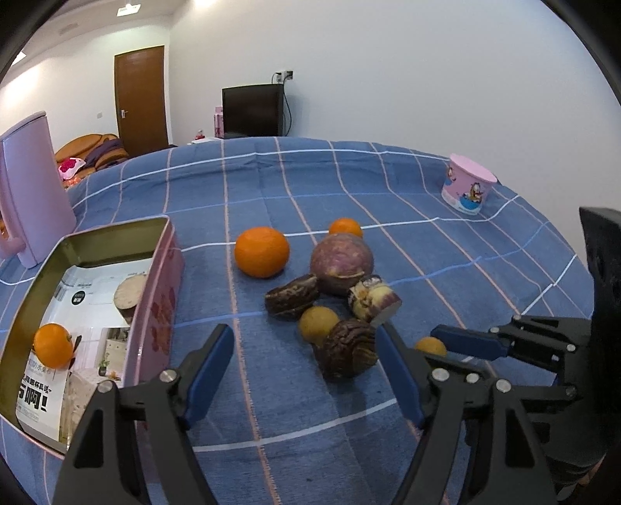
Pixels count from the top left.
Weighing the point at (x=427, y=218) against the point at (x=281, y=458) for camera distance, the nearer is the point at (x=281, y=458).
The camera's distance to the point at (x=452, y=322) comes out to 17.0cm.
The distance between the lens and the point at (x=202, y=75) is 190.4cm.
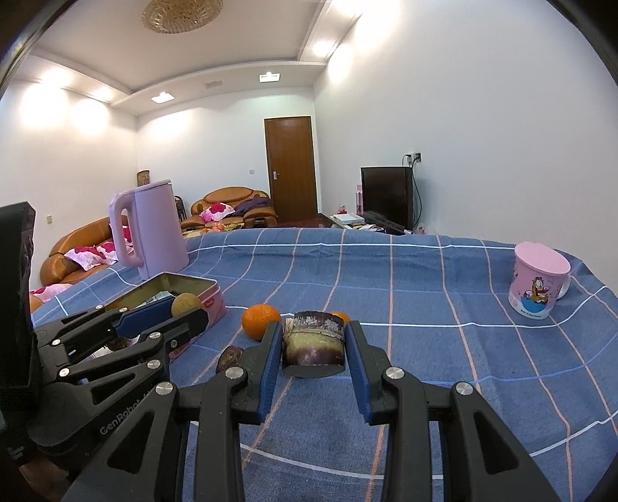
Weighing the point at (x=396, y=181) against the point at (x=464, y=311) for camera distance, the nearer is the point at (x=464, y=311).
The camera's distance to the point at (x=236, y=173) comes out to 392.8cm.
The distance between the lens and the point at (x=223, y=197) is 368.6cm.
